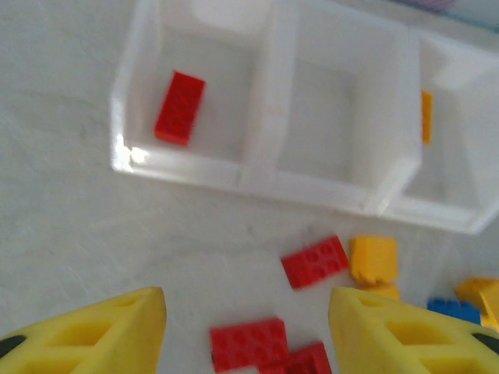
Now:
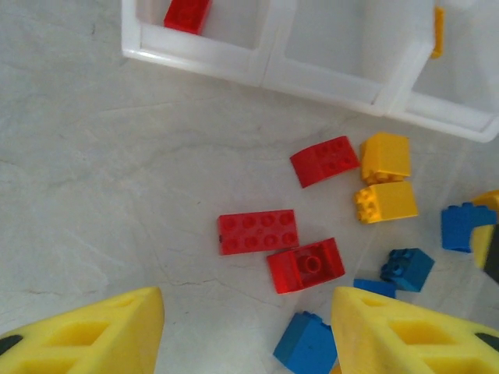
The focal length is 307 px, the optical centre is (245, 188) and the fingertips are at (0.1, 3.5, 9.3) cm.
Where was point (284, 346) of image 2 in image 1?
out of view
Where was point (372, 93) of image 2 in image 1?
[361, 197]
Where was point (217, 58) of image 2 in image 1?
[208, 172]
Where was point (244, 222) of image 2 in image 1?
[235, 337]
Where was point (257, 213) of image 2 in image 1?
[247, 326]
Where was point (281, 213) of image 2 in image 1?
[271, 323]
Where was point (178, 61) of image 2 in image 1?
[168, 175]
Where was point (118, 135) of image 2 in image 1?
[109, 246]
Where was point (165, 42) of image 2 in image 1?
[155, 159]
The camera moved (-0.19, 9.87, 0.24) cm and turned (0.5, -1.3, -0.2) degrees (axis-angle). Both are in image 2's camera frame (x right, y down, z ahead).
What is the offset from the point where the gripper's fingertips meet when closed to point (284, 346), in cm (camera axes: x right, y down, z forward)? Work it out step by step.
Match in image 1: out of view, so can't triangulate
Depth by eye: about 23.5 cm
Right of the camera = (x - centre x) * depth / focal length = (284 - 245) * 23.5 / 307 = 3.0 cm
Down from the camera = (y - centre y) * depth / focal length = (346 - 188) * 23.5 / 307 = 12.1 cm
Offset = (right, down, depth) - fingertips = (3.0, 12.1, 23.5) - (0.1, 3.5, 9.3) = (2.9, 8.6, 14.2) cm
Between the fingers? no
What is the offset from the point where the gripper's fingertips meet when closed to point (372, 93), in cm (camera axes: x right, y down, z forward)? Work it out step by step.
Match in image 1: (361, 197)
Lens distortion: small
With the camera's turn undone = (361, 197) rotated by (-0.5, 1.3, 0.2) degrees = (369, 200)
Disparity in y = 200 - 93 = 107 px
Pixels from centre = 200 - 188 = 12 px
Depth = (focal length * move down - pixels from centre * move ahead) / disparity = (307 * 9.87 - 12 * 0.24) / 107 = (3030.09 - 2.88) / 107 = 3027.21 / 107 = 28.3 cm
Right of the camera = (x - centre x) * depth / focal length = (372 - 245) * 28.3 / 307 = 11.7 cm
Down from the camera = (y - centre y) * depth / focal length = (93 - 188) * 28.3 / 307 = -8.8 cm
Offset = (right, down, depth) - fingertips = (11.7, -8.8, 28.3) - (0.1, 3.5, 9.3) = (11.6, -12.3, 19.0) cm
Between the fingers? no
